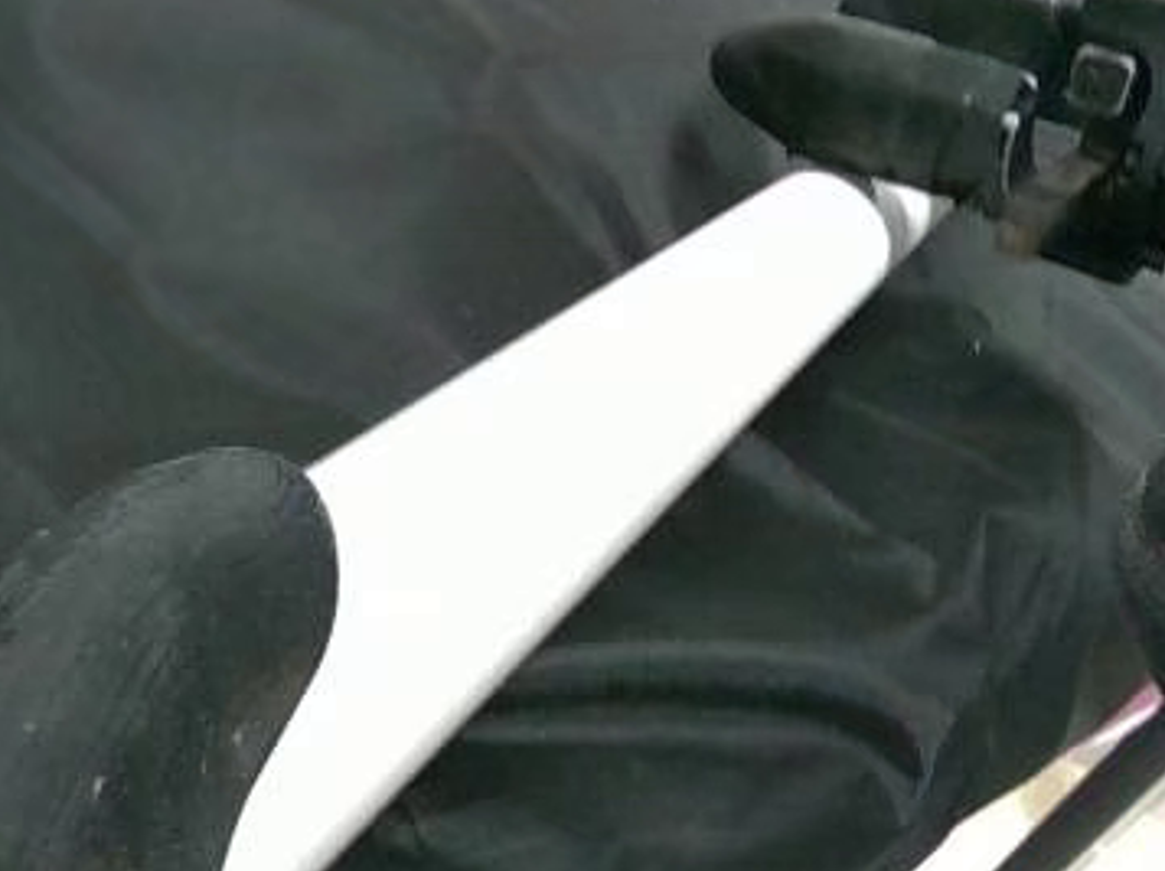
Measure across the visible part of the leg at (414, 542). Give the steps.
Physical span ≈ 3.5 cm
Endpoints: (320, 461), (533, 645)
Apparent span = √((533 - 320)² + (645 - 461)²) = 281 px
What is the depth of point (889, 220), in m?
0.269
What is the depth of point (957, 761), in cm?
21.4
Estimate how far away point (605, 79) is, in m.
0.318
